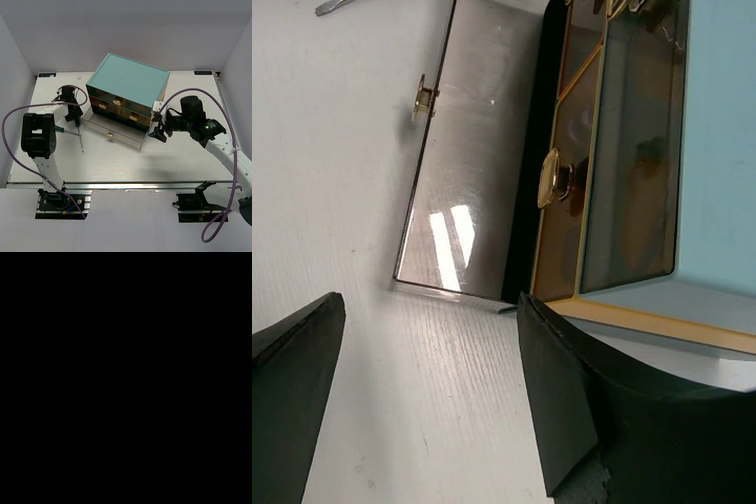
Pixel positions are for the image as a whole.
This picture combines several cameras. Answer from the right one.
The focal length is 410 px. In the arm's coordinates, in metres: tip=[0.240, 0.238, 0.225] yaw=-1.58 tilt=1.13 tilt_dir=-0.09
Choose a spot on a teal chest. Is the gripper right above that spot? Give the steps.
Teal chest: at (730, 137)
Where the gripper would land: (396, 334)
Error right in the image ≈ 0.116 m
Error up in the image ≈ 0.066 m
Image right, in the arm's axes = (cos(yaw), sin(yaw)) = (cos(-1.58), sin(-1.58)) = (-0.009, -1.000)
Image up, in the arm's axes = (-sin(yaw), cos(yaw)) = (1.000, -0.009)
Move = error right × image right + error up × image up = 0.116 × (-0.009, -1.000) + 0.066 × (1.000, -0.009) = (0.065, -0.117) m
New position = tip + move = (0.240, 0.238) + (0.065, -0.117) = (0.305, 0.121) m
Length of the move = √(0.065² + (-0.117)²) = 0.134 m
Lined up (within 0.02 m)? 0.134 ≥ 0.02, so no
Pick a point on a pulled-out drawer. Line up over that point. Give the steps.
Pulled-out drawer: at (458, 157)
Where the gripper would land: (396, 334)
Error right in the image ≈ 0.052 m
Error up in the image ≈ 0.165 m
Image right, in the arm's axes = (cos(yaw), sin(yaw)) = (cos(-1.58), sin(-1.58)) = (-0.009, -1.000)
Image up, in the arm's axes = (-sin(yaw), cos(yaw)) = (1.000, -0.009)
Move = error right × image right + error up × image up = 0.052 × (-0.009, -1.000) + 0.165 × (1.000, -0.009) = (0.165, -0.053) m
New position = tip + move = (0.240, 0.238) + (0.165, -0.053) = (0.405, 0.185) m
Length of the move = √(0.165² + (-0.053)²) = 0.173 m
Lined up before the move (within 0.02 m)? 0.173 ≥ 0.02, so no
